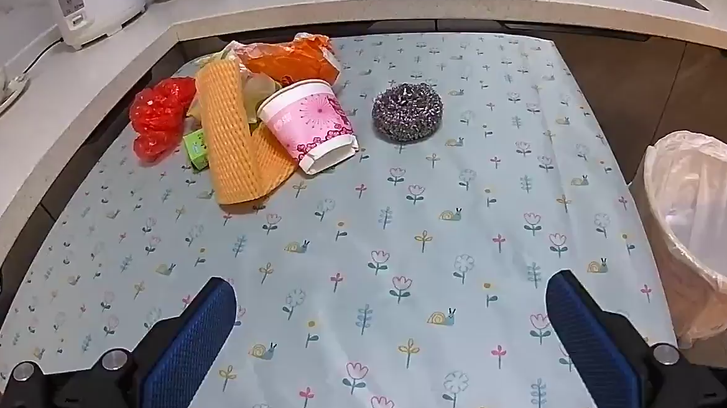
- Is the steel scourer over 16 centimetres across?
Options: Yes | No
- No
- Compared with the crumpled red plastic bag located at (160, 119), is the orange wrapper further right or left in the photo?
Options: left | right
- right
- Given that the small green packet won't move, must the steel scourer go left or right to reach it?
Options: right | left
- left
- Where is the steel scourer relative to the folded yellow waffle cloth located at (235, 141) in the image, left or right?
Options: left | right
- right
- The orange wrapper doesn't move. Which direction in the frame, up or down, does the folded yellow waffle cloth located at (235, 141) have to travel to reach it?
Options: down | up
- up
